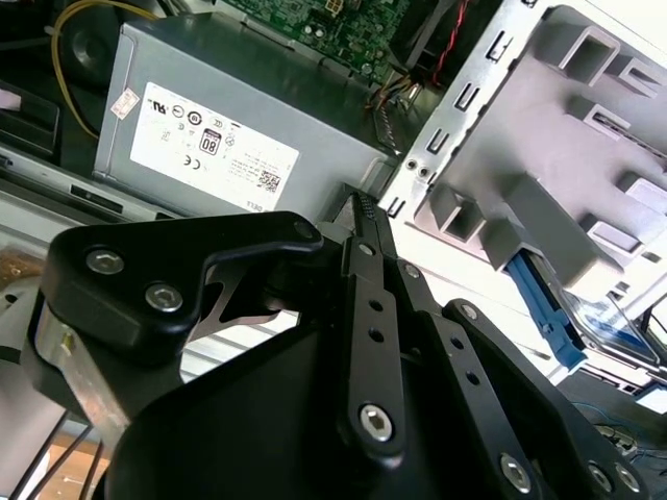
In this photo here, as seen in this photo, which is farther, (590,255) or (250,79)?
(590,255)

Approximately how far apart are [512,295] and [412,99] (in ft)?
0.85

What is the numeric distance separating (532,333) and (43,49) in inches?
21.04

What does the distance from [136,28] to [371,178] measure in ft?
0.41

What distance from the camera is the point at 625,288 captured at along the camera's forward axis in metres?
0.43

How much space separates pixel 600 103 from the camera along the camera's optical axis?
0.33 m

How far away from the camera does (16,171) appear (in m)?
0.20

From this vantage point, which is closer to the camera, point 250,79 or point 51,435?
point 250,79

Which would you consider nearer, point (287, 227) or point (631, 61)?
point (287, 227)

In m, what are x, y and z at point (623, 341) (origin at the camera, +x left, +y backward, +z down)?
(-0.213, -0.298, 0.068)

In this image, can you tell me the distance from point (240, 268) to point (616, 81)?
351 mm

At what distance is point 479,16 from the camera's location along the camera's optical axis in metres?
0.17

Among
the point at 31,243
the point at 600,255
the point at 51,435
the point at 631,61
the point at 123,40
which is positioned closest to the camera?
the point at 123,40

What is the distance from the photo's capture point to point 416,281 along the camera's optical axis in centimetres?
12.2

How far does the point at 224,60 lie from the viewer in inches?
7.99

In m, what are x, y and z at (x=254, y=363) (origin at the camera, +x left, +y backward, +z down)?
(0.014, -0.074, 0.021)

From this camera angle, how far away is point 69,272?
0.07m

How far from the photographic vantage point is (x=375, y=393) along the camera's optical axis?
0.221 ft

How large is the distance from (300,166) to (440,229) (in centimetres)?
18.0

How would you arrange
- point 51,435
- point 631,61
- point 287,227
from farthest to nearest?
point 51,435, point 631,61, point 287,227

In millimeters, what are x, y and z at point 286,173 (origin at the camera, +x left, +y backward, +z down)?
(24, -210, -38)

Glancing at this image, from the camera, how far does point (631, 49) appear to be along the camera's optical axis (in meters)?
0.30

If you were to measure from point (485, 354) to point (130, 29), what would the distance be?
0.19m
